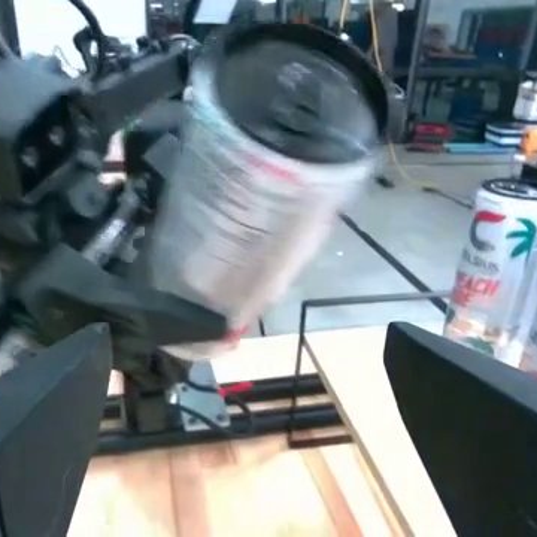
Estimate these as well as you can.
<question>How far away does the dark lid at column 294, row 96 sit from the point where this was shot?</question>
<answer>Approximately 5.2 inches</answer>
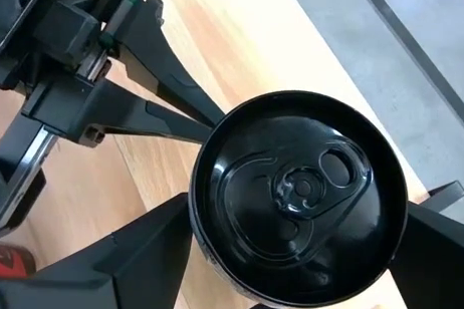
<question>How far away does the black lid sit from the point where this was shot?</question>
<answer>Approximately 3.4 inches</answer>
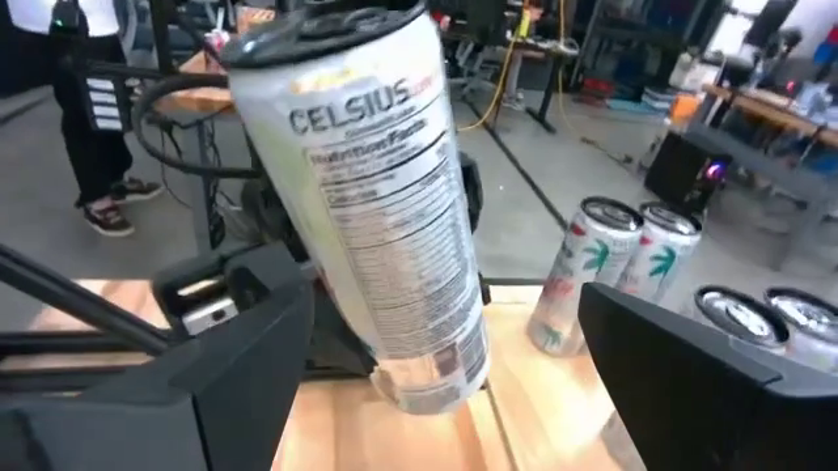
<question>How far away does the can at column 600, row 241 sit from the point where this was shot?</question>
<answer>Approximately 13.7 inches</answer>
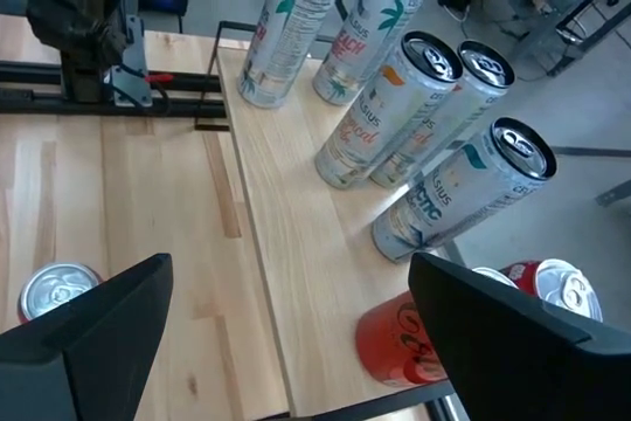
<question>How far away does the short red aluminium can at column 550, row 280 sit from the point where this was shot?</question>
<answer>Approximately 9.9 inches</answer>
